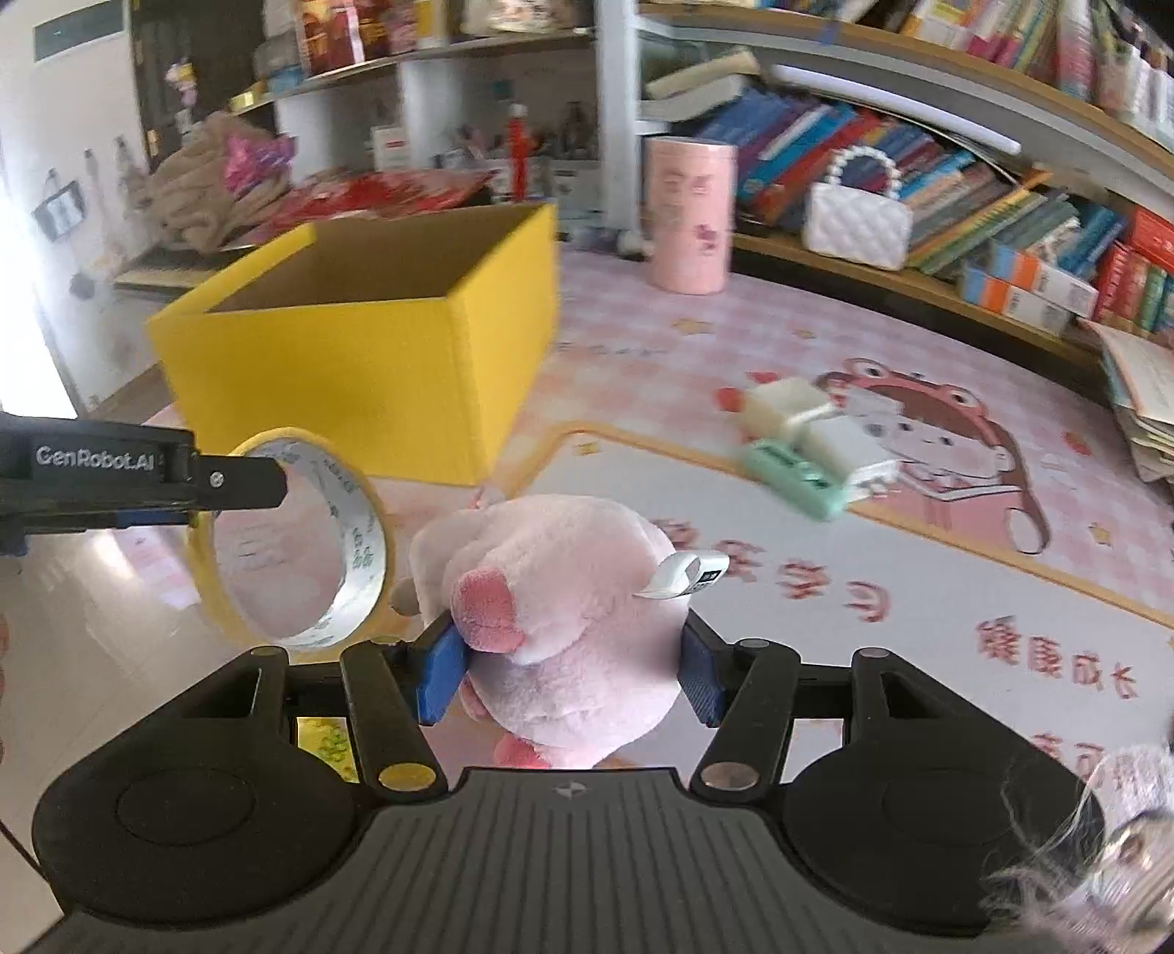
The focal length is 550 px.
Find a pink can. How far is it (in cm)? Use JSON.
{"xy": [690, 173], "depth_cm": 46.5}
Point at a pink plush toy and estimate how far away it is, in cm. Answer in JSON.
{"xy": [540, 581], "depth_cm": 11.2}
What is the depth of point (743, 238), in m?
0.598
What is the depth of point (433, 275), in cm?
45.2
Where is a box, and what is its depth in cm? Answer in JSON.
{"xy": [401, 339], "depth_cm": 26.3}
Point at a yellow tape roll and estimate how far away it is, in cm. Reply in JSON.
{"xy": [360, 614], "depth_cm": 21.2}
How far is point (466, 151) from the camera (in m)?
0.853
